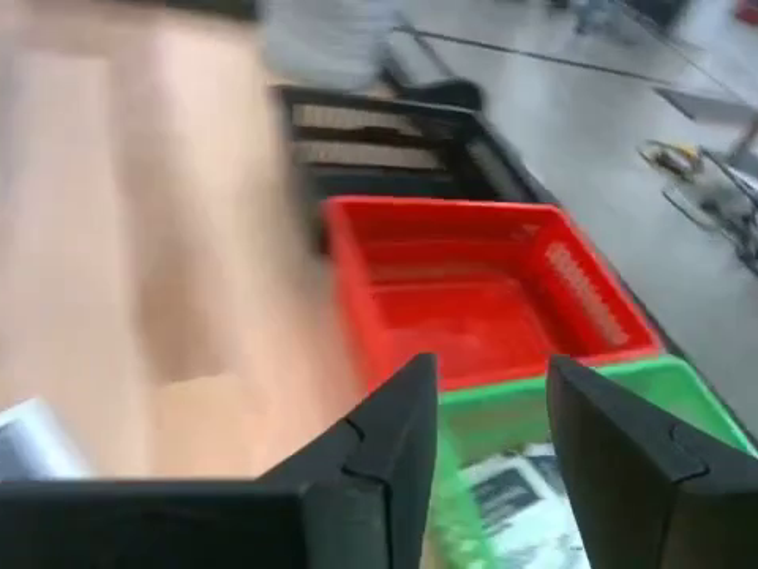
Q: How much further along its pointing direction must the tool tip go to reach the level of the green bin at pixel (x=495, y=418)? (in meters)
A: 0.086 m
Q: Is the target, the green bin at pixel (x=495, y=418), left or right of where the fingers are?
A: right
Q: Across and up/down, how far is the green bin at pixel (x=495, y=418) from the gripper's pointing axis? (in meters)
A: 0.011 m to the right, then 0.071 m down
